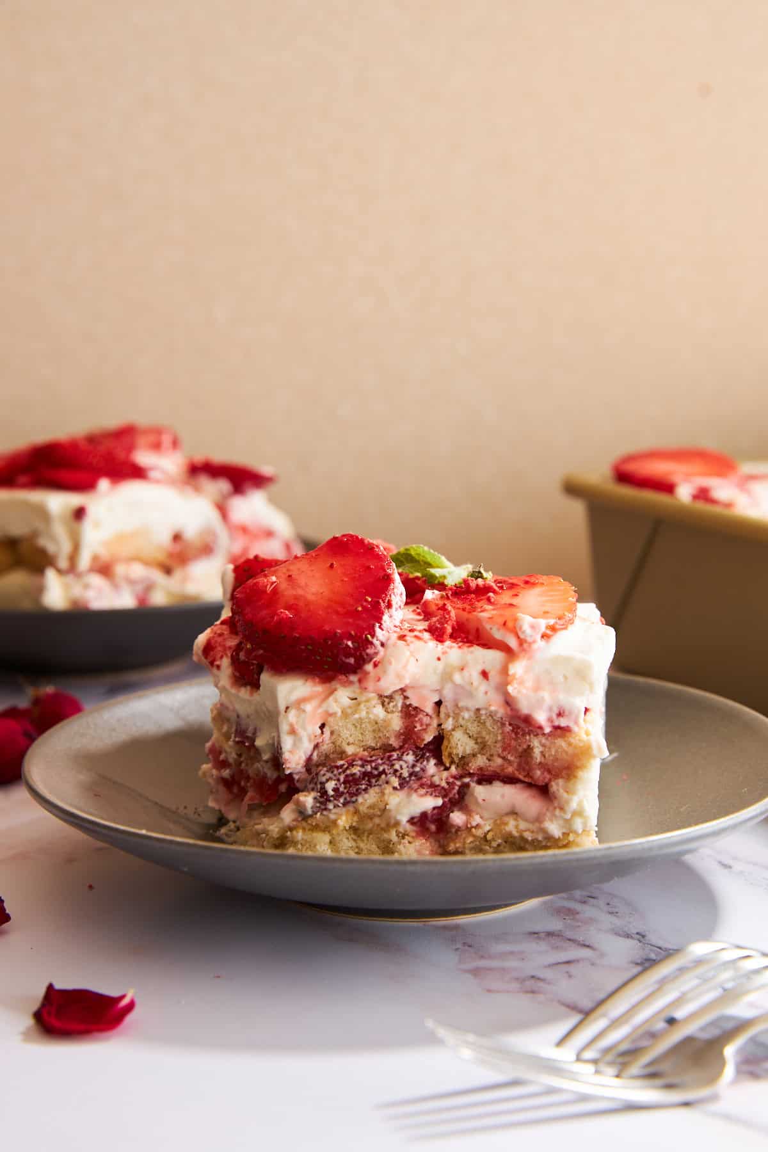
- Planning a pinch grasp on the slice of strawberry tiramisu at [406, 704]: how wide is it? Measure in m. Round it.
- 0.07 m.
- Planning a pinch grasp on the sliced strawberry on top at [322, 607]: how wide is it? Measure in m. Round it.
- 0.03 m.
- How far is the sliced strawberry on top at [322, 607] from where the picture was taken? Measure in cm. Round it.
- 37 cm.
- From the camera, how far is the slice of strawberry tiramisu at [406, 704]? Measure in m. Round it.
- 0.37 m.
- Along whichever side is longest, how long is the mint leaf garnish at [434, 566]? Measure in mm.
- 21 mm.
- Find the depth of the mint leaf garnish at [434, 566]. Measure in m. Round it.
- 0.41 m.
